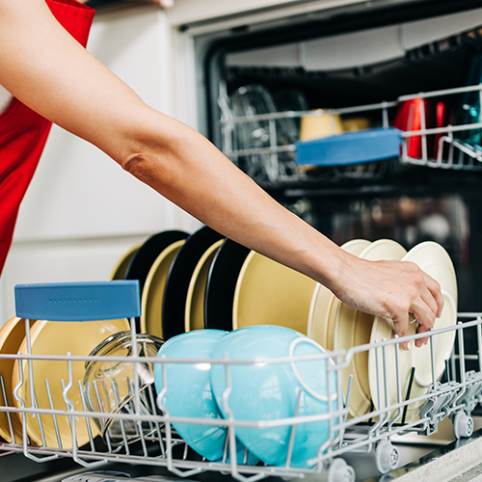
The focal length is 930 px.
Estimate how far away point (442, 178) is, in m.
1.654
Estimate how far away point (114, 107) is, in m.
1.043
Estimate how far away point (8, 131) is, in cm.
124.8
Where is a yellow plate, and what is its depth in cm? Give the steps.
Pixel: (418, 355)
Endpoints: (407, 420), (443, 249)
Span in the image = √((443 − 407)² + (420 − 249)²) = 175 px
Actual span ≈ 23.8 cm
Depth = focal length × actual span / span in the image = 930 × 23.8 / 175 = 126.5 cm
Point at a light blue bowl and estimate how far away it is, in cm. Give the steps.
Pixel: (275, 391)
Endpoints: (246, 328), (307, 466)
Span in the image = √((307 − 246)² + (466 − 328)²) = 151 px
Actual span ≈ 15.6 cm
Depth = focal length × actual span / span in the image = 930 × 15.6 / 151 = 96.1 cm
